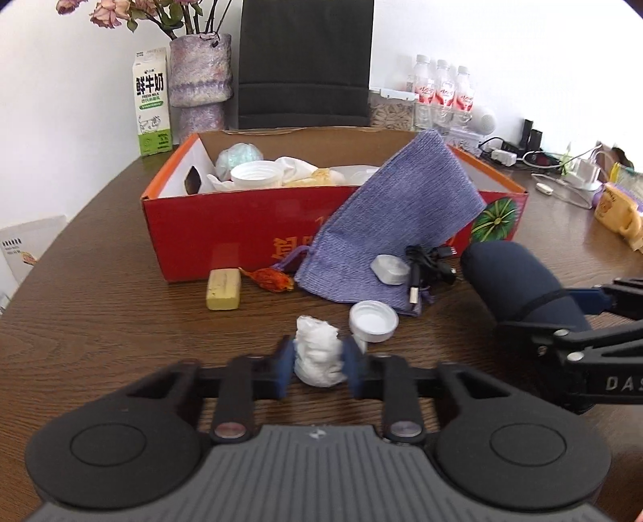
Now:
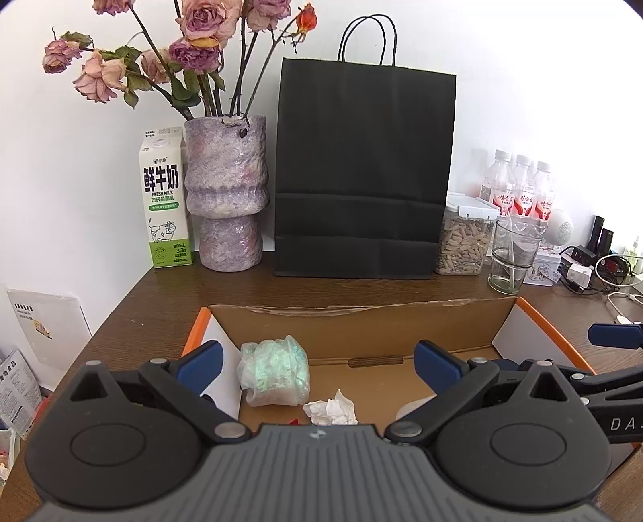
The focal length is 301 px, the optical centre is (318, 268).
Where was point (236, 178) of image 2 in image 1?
[210, 76]
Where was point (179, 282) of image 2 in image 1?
[164, 158]
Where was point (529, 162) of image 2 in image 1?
[448, 65]
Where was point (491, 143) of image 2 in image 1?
[414, 51]
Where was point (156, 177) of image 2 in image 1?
[145, 83]
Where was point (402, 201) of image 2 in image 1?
[335, 85]
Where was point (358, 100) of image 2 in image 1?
[300, 18]
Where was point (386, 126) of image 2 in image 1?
[320, 34]
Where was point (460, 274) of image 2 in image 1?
hidden
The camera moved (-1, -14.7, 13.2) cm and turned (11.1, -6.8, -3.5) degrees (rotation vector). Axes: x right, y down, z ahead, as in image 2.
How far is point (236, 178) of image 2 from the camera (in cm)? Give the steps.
Same point in image 1: (210, 76)
Lens distortion: too large to triangulate
Estimated depth ≈ 39.3 cm
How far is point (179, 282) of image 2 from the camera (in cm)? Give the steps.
Same point in image 1: (164, 158)
Lens distortion: too large to triangulate
Estimated depth ≈ 43.2 cm
